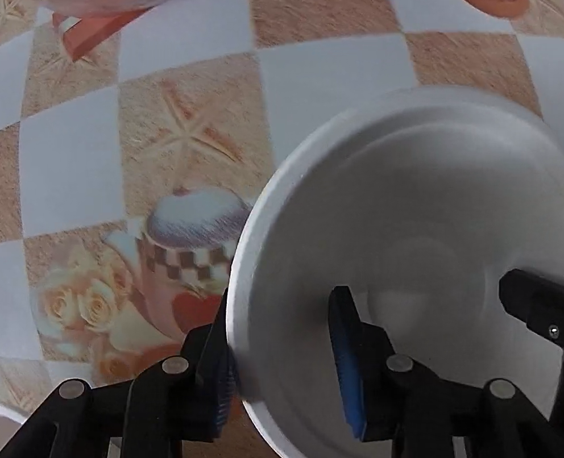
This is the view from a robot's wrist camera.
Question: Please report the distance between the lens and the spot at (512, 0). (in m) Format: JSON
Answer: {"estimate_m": 0.128}

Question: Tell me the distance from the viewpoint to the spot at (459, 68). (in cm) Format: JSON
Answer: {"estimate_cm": 13.0}

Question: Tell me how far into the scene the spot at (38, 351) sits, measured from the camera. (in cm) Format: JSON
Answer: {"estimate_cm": 13.9}

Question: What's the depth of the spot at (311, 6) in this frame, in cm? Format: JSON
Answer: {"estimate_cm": 13.5}

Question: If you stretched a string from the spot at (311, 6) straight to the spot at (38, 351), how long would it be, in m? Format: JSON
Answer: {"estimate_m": 0.213}

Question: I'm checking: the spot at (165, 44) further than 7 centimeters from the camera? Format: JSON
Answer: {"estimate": true}

